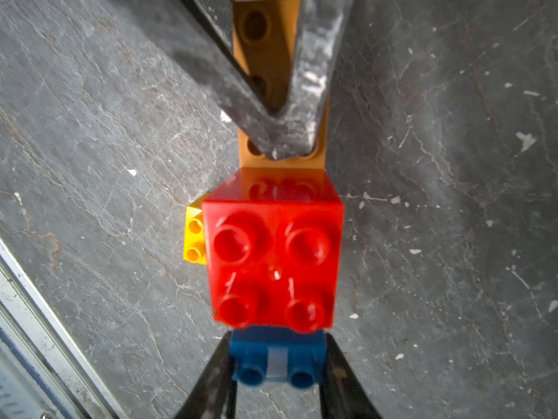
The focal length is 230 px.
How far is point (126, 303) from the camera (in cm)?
18.8
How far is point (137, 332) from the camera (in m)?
0.196
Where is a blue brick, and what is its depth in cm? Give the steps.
Location: (274, 354)
Opposite edges: (231, 354), (324, 359)
Span in pixels = sqrt((324 - 231)^2 + (359 - 354)^2) = 93 px
True span ≈ 3.2 cm
Depth = focal length * true span / span in pixels = 230 * 3.2 / 93 = 7.9 cm
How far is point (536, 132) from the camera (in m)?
0.127
